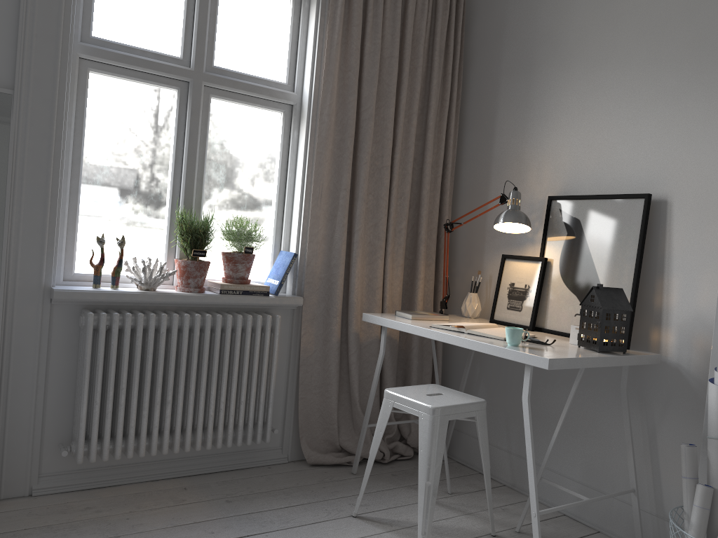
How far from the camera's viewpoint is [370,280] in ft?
10.2

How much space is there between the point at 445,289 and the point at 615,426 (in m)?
1.03

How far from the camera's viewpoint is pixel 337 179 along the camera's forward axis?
3002 millimetres

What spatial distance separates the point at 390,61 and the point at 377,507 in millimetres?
2090

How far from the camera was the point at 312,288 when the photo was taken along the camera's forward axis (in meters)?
3.00

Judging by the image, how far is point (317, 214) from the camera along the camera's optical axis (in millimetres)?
2969

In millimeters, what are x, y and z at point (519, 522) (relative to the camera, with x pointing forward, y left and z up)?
(2482, -642, -1023)

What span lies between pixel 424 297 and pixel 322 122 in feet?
3.46

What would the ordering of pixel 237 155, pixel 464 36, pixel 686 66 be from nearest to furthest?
pixel 686 66, pixel 237 155, pixel 464 36

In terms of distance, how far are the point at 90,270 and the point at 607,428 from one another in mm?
2264

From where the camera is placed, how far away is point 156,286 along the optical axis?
2.64 meters

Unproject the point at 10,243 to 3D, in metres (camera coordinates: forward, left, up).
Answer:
(2.33, 1.31, 0.09)

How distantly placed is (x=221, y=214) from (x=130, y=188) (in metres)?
0.43

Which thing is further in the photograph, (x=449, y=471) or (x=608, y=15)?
(x=449, y=471)

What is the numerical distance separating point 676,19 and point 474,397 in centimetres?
168

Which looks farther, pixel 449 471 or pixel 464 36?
pixel 464 36

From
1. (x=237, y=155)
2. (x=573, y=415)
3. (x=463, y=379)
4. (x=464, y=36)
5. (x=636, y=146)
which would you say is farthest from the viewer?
(x=464, y=36)

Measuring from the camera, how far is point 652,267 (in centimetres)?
245

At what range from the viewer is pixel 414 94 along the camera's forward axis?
3.21 meters

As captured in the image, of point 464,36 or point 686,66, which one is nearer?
point 686,66

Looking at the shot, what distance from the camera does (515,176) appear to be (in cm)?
307

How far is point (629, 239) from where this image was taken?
2.48m

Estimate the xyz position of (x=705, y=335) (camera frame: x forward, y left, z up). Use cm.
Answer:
(227, -126, -25)
